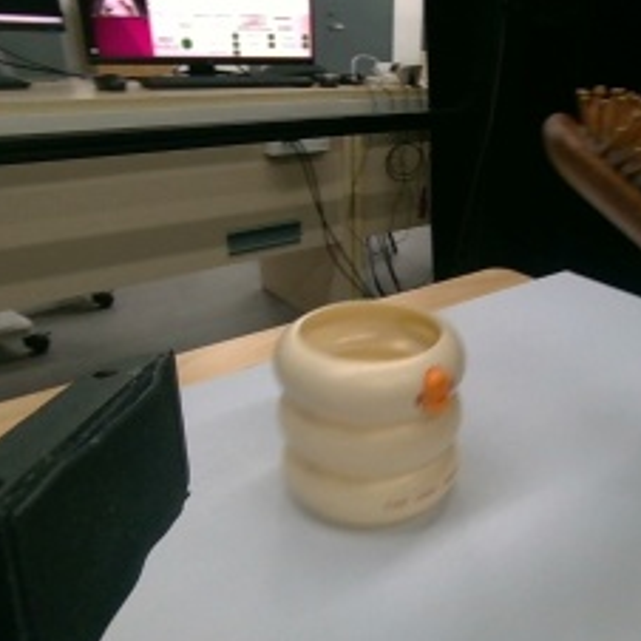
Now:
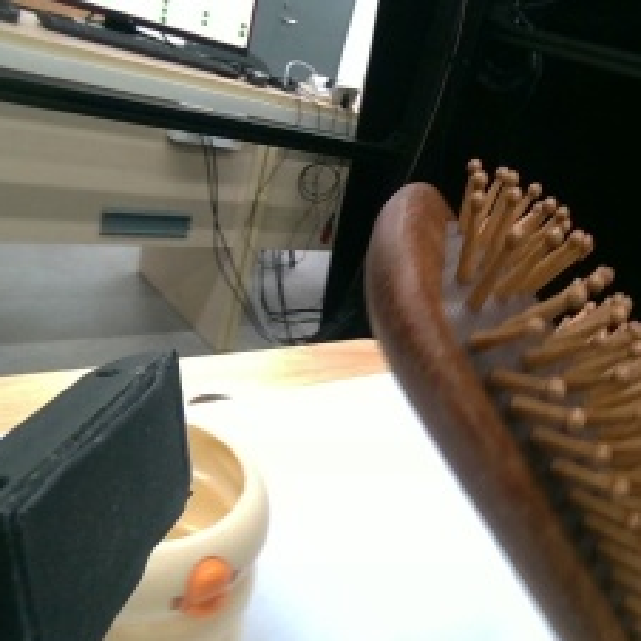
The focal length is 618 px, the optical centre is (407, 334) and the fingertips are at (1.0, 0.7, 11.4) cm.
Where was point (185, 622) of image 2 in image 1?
[423, 424]
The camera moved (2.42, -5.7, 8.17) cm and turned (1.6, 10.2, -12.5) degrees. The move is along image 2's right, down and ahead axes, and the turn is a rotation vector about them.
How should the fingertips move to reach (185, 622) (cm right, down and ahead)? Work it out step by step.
Same point in image 1: (423, 424)
Lens distortion: small
Corrected for the turn = (423, 424) rotated by (-1.6, -10.2, 12.5) degrees = (291, 432)
Shift in y = 432 − 622 = -190 px
Pixels from centre = 432 − 334 = 98 px
Depth = (focal length × move down − pixels from centre × move ahead) / shift = (618 × (-5.7) − 98 × 8.17) / (-190) = (-3522.6 − 800.66) / (-190) = -4323.26 / (-190) = 22.8 cm
Right of the camera = (x − centre x) × depth / focal length = (185 − 407) × 22.8 / 618 = -8.2 cm
Down from the camera = (y − centre y) × depth / focal length = (622 − 334) × 22.8 / 618 = 10.6 cm
From the fingertips = (right, down, depth) − fingertips = (-8.2, 10.6, 22.8) − (1.0, 0.7, 11.4) = (-9.2, 9.9, 11.4) cm
Between the fingers? no
